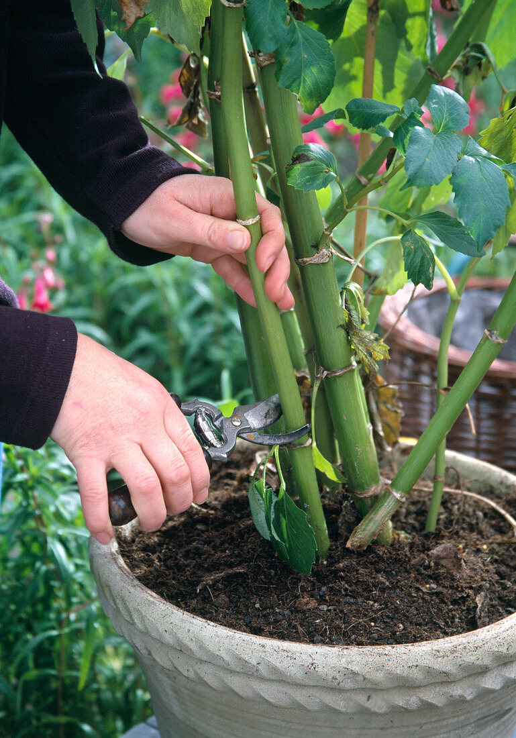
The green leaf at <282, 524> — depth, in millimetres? It's about 895 millimetres away.
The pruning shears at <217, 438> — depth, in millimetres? It's about 897 millimetres away.
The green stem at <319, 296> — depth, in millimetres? It's about 911 millimetres away.
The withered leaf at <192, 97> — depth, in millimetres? It's about 1021 millimetres away.
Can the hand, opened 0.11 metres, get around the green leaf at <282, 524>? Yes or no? Yes
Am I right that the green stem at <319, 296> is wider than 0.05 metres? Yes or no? No
